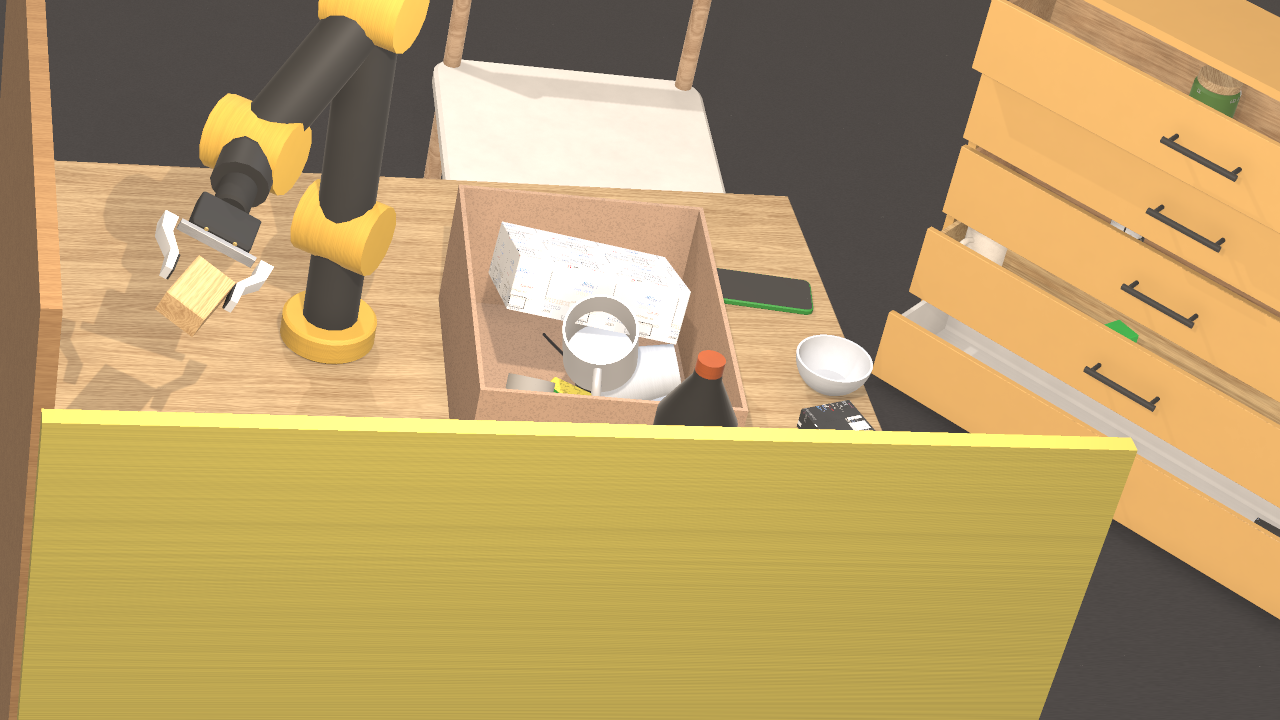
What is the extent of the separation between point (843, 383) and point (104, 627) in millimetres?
1105

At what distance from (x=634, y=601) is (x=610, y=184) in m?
1.664

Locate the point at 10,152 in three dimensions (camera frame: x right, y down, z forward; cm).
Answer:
(-71.4, -23.6, 326.1)

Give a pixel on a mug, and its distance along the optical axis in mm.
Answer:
(598, 347), 3307 mm

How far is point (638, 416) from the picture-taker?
3.165 metres

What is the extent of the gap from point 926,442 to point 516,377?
2.049 feet

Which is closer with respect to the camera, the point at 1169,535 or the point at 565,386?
the point at 565,386

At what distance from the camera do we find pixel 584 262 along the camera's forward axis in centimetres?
329.7

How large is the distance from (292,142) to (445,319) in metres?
0.394

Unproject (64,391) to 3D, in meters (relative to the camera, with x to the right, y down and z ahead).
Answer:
(-0.652, 0.036, 3.255)

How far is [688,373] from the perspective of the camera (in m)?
3.471

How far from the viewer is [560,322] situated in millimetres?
3536

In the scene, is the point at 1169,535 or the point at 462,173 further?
the point at 1169,535

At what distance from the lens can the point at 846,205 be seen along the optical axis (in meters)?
5.346

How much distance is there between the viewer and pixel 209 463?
102.46 inches

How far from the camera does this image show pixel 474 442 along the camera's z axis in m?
2.647

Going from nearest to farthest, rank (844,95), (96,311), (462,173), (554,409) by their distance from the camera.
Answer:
1. (554,409)
2. (96,311)
3. (462,173)
4. (844,95)

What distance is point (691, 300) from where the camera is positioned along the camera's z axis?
11.445ft
